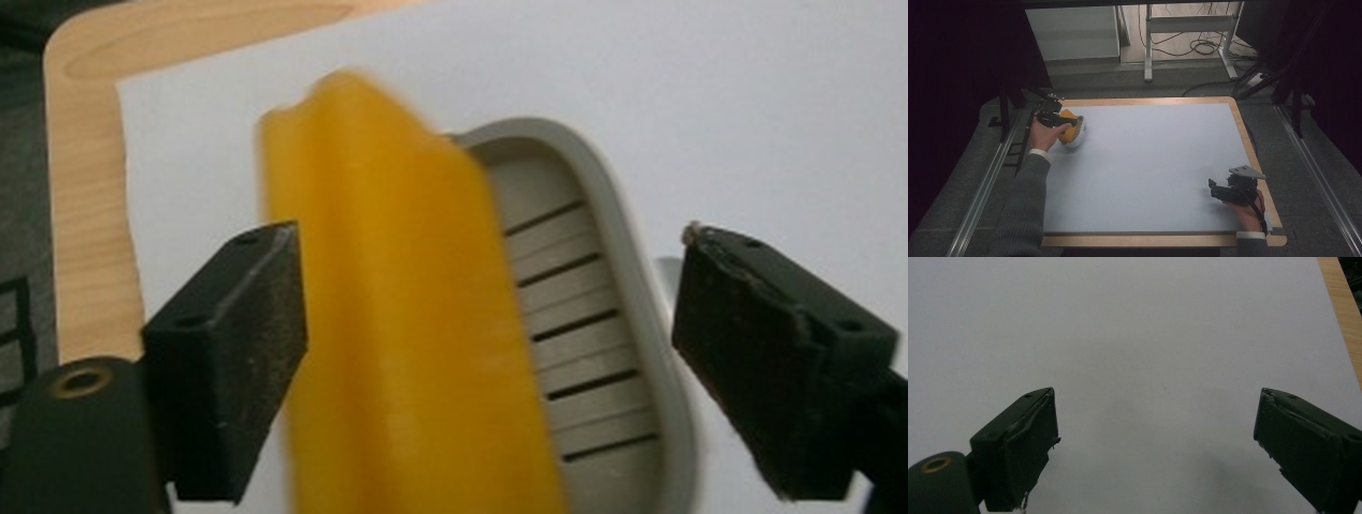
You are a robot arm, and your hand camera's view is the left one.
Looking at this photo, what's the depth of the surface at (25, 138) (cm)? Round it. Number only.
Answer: 105
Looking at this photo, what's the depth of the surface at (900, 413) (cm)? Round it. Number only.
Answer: 7
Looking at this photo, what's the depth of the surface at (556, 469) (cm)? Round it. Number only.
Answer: 15
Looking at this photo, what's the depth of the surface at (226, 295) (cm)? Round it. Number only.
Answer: 8
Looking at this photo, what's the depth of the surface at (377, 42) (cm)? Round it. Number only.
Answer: 25
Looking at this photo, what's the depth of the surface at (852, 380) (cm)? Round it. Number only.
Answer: 7
